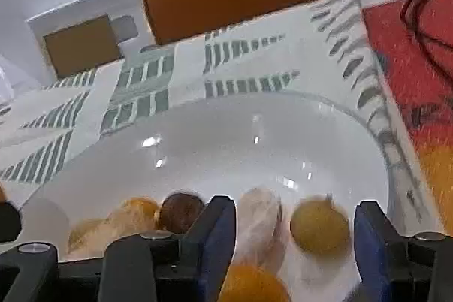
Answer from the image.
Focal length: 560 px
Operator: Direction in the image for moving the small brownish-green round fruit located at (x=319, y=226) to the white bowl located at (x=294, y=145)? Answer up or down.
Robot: Up
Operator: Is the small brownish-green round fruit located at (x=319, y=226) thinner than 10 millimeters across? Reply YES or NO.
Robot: NO
